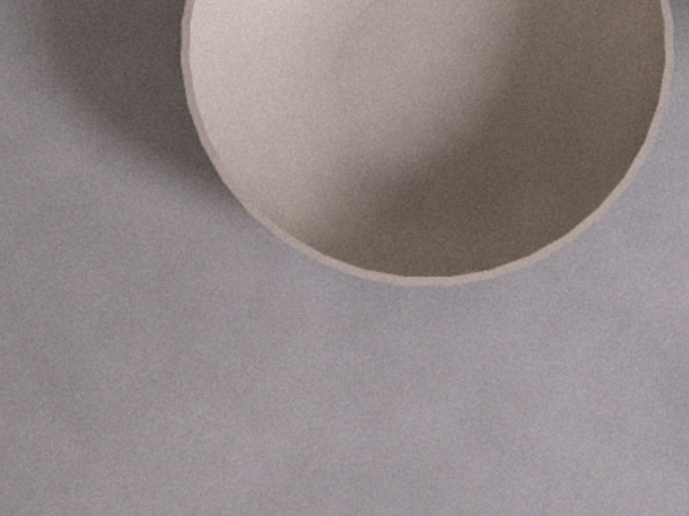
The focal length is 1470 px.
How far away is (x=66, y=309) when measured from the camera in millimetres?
546

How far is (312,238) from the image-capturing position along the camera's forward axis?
0.52 metres

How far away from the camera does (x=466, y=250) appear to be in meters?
0.52

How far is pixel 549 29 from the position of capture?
0.55m

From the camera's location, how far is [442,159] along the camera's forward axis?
0.55 meters

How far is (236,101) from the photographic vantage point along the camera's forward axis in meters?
0.54

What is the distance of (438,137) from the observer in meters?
0.55

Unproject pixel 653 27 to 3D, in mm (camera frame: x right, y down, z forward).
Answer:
(109, -81, 517)

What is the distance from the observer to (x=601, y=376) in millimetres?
534

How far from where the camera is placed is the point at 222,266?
0.55m
